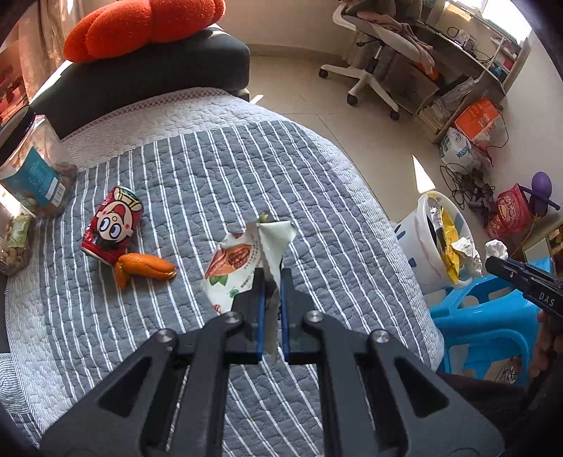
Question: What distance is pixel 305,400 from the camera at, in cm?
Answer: Its depth is about 17 cm.

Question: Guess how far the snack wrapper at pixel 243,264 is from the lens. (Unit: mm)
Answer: The depth is 131 mm.

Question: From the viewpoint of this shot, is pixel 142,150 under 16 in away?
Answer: Yes.

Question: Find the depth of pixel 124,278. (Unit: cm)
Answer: Looks like 19 cm.

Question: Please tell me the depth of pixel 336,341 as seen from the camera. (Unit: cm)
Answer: Pixel 336,341 sits about 6 cm away.

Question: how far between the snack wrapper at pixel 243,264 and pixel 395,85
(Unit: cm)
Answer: Around 191 cm, point to point.

